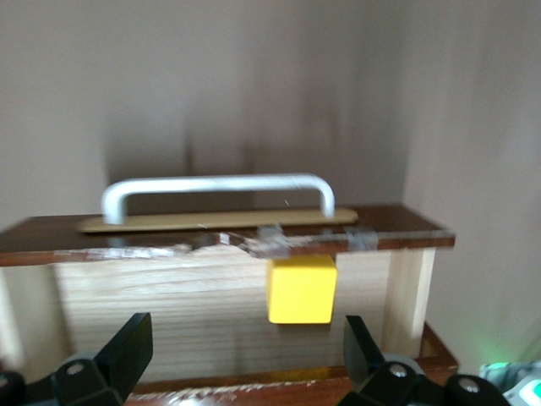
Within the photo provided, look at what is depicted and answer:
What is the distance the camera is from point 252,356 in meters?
0.33

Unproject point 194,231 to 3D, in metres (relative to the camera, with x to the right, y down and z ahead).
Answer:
(-0.056, 0.020, 0.237)

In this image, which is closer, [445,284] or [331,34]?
[331,34]

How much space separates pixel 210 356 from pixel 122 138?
252 millimetres

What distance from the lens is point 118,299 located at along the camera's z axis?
0.966 ft

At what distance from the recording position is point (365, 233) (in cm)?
23.4

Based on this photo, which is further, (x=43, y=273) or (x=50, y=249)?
(x=43, y=273)

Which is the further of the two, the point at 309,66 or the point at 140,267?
the point at 309,66

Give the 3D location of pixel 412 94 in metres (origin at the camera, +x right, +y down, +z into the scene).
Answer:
(0.163, -0.127, 0.377)

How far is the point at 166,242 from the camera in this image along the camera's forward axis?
0.22 m

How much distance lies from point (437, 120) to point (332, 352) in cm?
29.2

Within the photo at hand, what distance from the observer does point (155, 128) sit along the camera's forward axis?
0.36 meters

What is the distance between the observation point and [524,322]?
1.658 feet

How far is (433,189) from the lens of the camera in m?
0.42

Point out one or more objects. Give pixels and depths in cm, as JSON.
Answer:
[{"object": "yellow block", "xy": [302, 290], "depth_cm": 26.6}, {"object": "white bar handle", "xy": [218, 184], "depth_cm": 24.2}]

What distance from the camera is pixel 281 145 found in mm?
382

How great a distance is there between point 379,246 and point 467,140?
0.26m

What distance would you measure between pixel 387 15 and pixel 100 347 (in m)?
0.44
